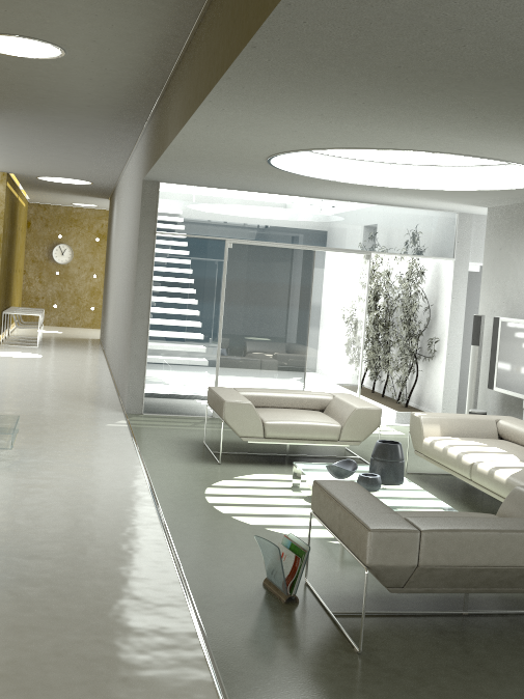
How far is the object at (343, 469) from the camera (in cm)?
698.2
